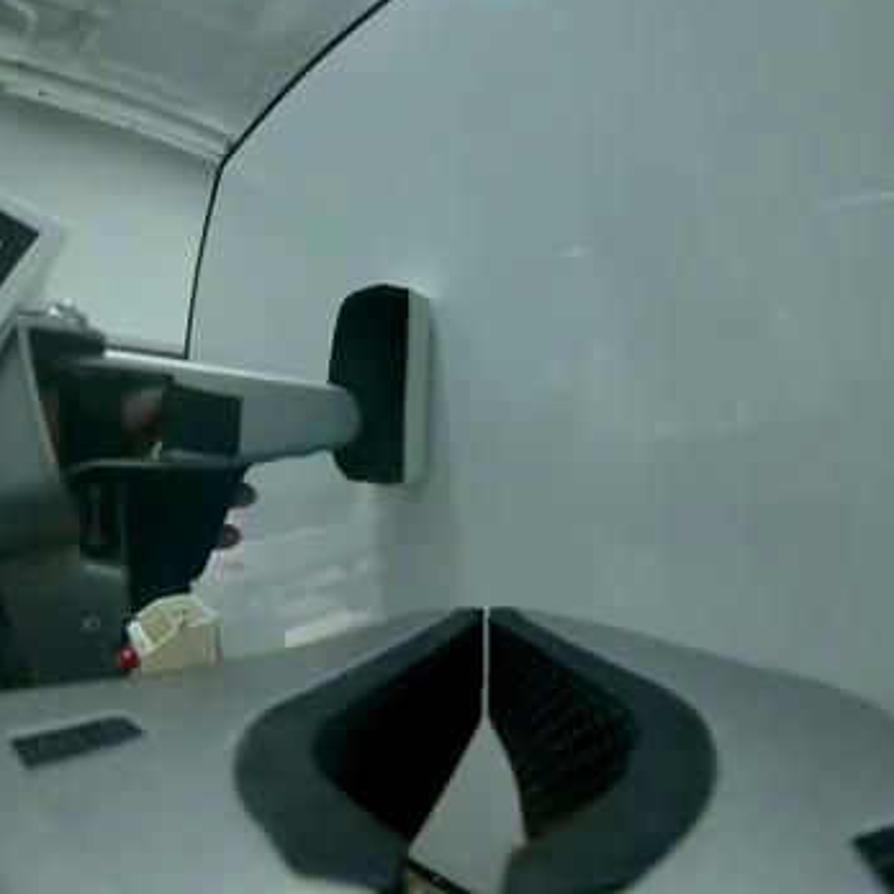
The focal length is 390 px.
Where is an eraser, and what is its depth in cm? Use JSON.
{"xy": [381, 386], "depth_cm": 19.9}
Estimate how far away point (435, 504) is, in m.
0.21
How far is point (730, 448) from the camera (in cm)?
12.8
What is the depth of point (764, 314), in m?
0.12
